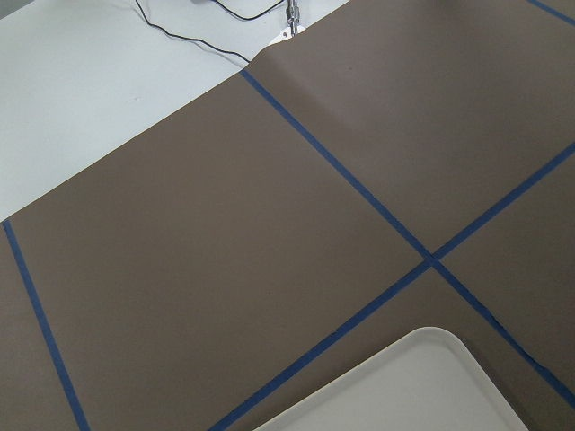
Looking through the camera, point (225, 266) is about 49.5 cm away.
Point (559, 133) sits 50.5 cm from the camera.
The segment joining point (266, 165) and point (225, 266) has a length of 14.5 cm.
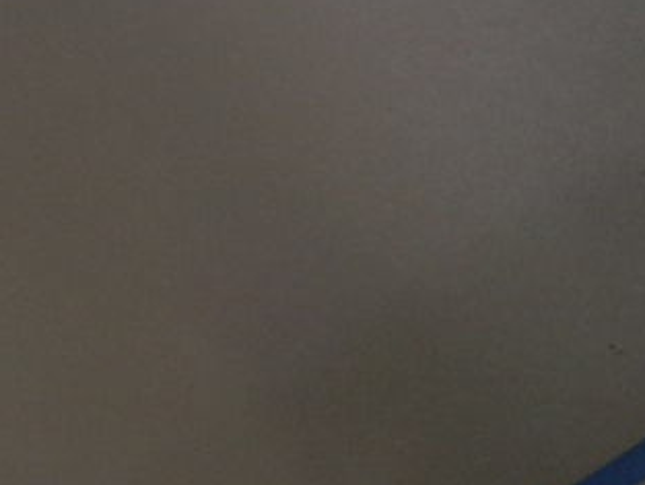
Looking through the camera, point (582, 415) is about 29.5 cm away.
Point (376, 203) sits 34.5 cm from the camera.
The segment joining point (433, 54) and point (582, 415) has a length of 15.6 cm.
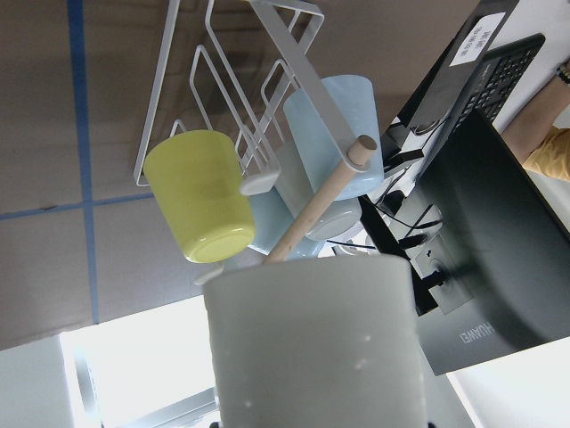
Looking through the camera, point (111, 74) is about 33.5 cm away.
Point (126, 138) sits 40.1 cm from the camera.
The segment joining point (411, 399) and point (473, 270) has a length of 61.1 cm.
